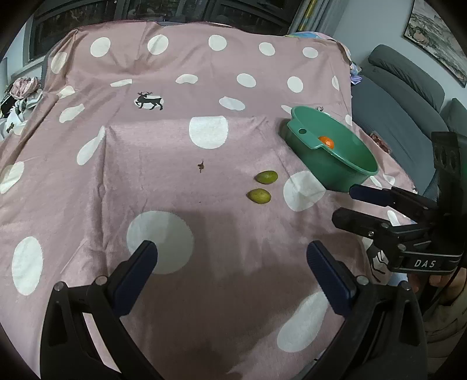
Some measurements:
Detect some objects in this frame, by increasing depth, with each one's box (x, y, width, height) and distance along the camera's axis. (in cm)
- green plastic basin: [280, 106, 98, 86]; 21.6 cm
- green olive fruit: [247, 189, 24, 15]; 22.0 cm
- pink polka dot blanket: [0, 21, 412, 359]; 24.6 cm
- green olive fruit: [255, 170, 23, 14]; 24.7 cm
- orange fruit: [318, 136, 16, 13]; 35.0 cm

